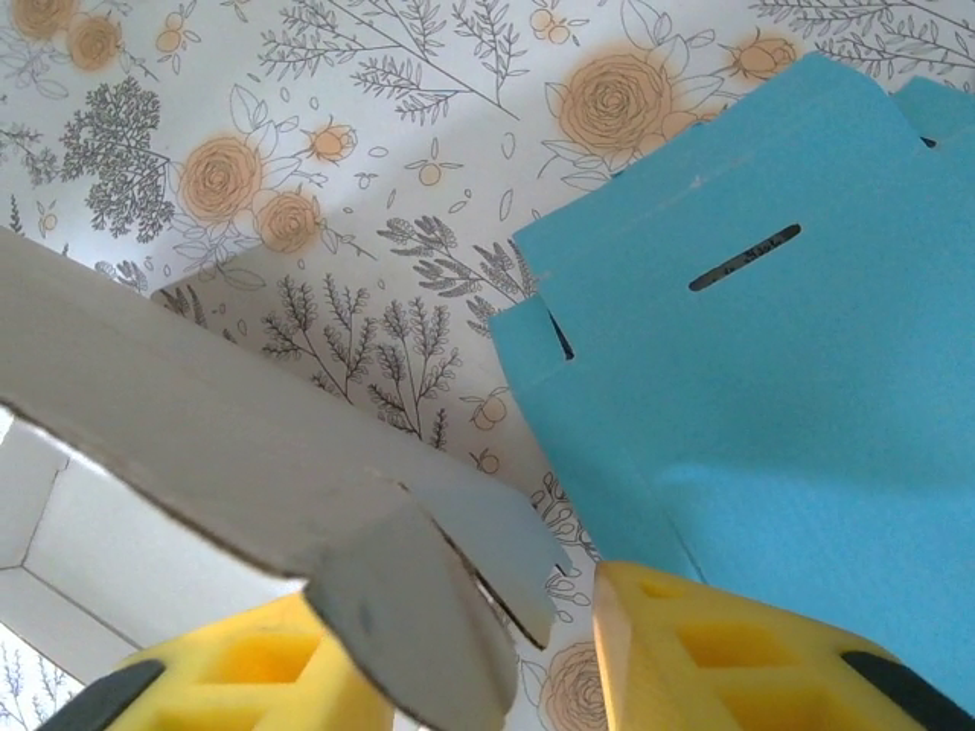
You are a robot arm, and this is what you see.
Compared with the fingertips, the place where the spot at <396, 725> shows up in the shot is lower.
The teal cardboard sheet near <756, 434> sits 189 mm from the camera.
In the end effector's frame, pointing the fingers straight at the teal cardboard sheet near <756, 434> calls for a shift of 84 mm to the right and 29 mm down.
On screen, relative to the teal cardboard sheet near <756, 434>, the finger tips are lower.
